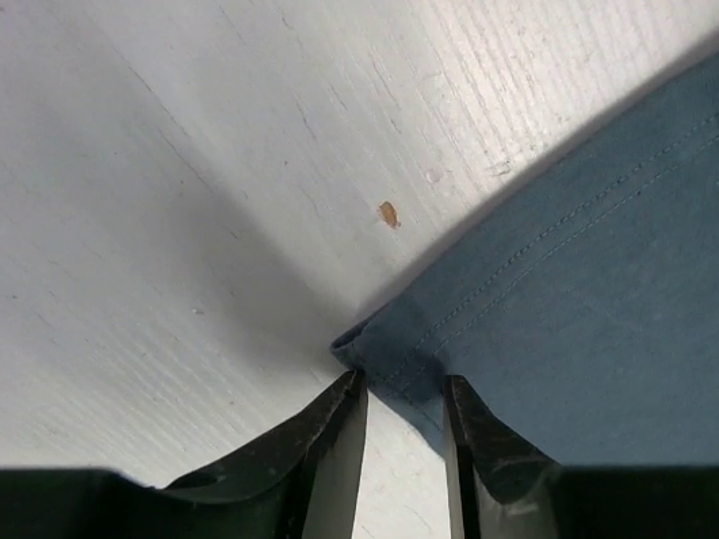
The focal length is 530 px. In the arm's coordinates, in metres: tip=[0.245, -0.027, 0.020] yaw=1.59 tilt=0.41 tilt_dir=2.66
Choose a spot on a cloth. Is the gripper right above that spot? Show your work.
Cloth: pixel (656, 306)
Going straight down, the gripper lands at: (400, 375)
Offset right in the image ≈ 0.076 m
Offset up in the image ≈ 0.017 m
Image right, in the arm's axes = (cos(yaw), sin(yaw)) = (cos(1.59), sin(1.59)) = (-0.019, 1.000)
Image up, in the arm's axes = (-sin(yaw), cos(yaw)) = (-1.000, -0.019)
Move = offset right × image right + offset up × image up = 0.076 × (-0.019, 1.000) + 0.017 × (-1.000, -0.019) = (-0.018, 0.076) m
New position = tip + move = (0.245, -0.027) + (-0.018, 0.076) = (0.227, 0.049) m
Distance to move = √((-0.018)² + 0.076²) = 0.078 m
Lined up (within 0.02 m)? 0.078 ≥ 0.02, so no
